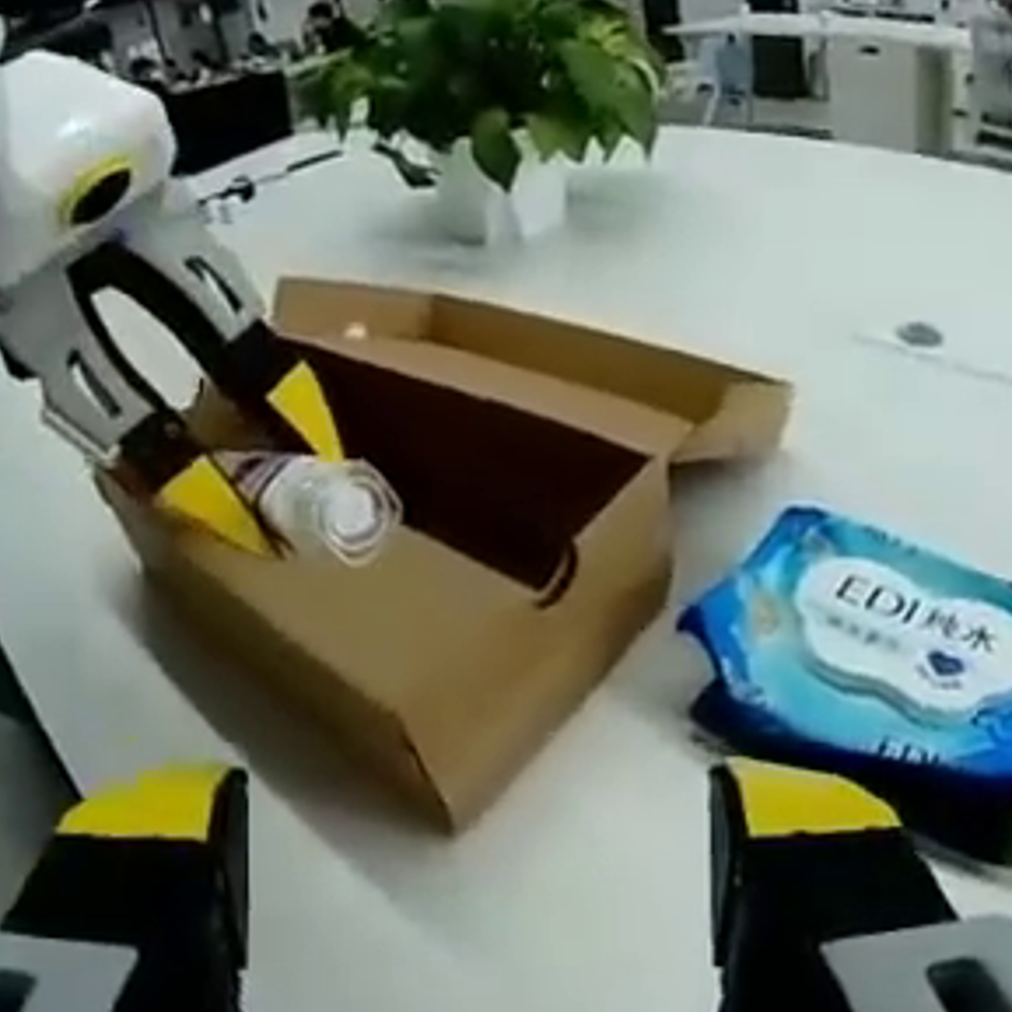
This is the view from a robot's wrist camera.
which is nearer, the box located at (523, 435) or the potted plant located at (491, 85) That would be the box.
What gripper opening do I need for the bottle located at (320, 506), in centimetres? Approximately 3.2 centimetres.
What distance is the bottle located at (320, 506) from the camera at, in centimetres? 22.1 centimetres from the camera.
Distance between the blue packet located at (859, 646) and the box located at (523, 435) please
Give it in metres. It comes to 0.179 metres.
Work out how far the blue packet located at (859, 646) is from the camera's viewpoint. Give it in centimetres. Close to 25.1 centimetres.
